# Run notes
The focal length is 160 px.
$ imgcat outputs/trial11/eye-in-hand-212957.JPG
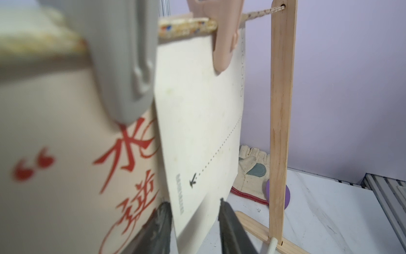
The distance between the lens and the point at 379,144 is 51.7 cm.
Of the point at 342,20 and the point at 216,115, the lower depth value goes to the point at 216,115.
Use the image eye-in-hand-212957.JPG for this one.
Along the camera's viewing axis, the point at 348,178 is 59.8 cm out.
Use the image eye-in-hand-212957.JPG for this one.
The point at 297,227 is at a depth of 43.2 cm.
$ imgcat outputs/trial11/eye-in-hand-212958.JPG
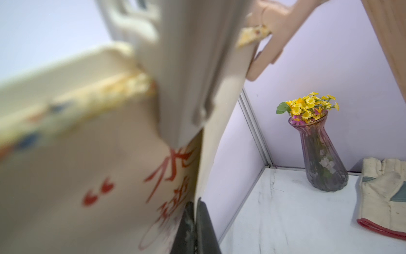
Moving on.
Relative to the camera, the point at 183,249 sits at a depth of 6.5 cm.
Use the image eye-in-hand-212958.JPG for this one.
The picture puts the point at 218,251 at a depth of 6.5 cm.
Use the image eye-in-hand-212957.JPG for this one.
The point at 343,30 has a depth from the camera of 43.1 cm.
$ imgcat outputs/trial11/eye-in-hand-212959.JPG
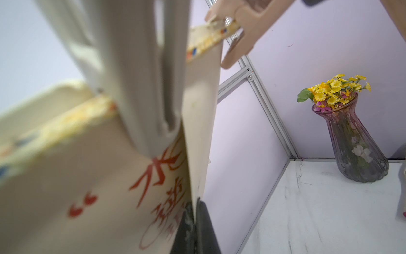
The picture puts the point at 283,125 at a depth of 67.6 cm.
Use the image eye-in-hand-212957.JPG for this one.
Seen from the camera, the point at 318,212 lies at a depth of 46.3 cm.
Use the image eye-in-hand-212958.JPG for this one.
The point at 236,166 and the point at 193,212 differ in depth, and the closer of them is the point at 193,212.
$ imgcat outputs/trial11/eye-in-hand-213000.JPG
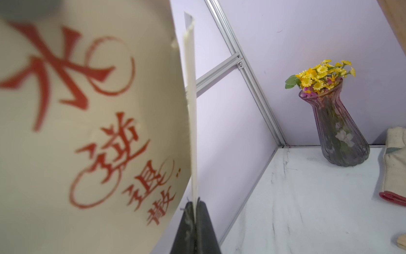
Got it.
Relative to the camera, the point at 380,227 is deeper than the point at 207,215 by 24.6 cm.
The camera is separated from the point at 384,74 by 42.1 cm.
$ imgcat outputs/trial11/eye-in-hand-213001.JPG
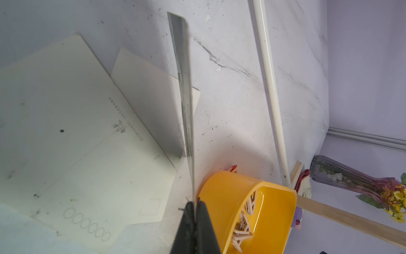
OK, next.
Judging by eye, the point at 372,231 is 36.7 cm from the camera.
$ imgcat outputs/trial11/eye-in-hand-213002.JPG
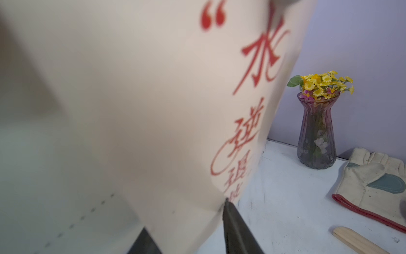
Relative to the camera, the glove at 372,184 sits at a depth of 43.2 cm.
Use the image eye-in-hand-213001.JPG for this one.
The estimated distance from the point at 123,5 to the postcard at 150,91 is 6.5 cm.
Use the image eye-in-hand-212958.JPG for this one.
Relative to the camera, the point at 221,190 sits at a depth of 57.8 cm.
